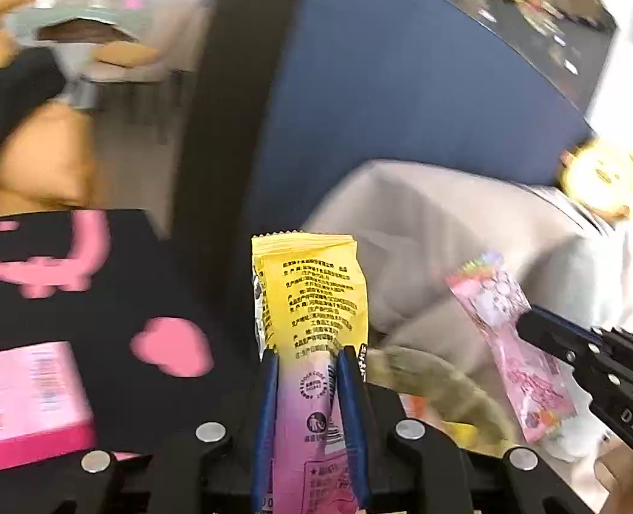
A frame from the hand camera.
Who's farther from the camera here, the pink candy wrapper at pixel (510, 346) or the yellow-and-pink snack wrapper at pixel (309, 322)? The pink candy wrapper
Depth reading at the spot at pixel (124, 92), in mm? 2428 mm
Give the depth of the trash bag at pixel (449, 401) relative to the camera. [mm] 398 mm
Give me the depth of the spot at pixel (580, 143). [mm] 877 mm
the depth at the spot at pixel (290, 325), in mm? 119 mm
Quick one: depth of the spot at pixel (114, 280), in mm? 365 mm
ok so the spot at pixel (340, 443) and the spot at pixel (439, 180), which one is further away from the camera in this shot The spot at pixel (439, 180)
